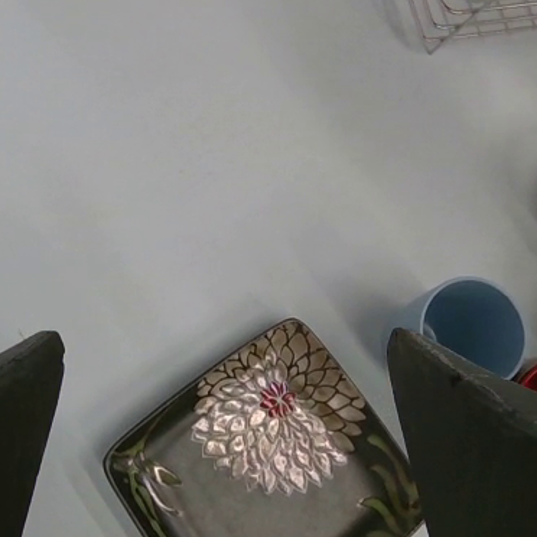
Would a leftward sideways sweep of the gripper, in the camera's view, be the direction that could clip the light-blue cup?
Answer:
no
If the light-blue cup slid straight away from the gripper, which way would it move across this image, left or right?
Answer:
right
